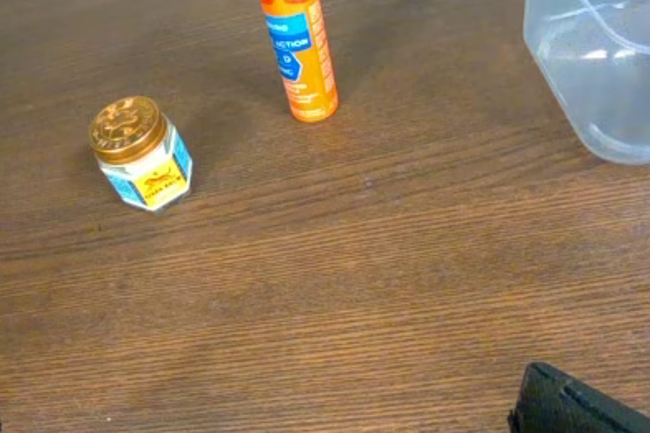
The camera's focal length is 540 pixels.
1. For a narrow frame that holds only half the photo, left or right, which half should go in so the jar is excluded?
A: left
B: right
B
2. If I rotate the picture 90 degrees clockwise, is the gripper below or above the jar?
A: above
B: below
B
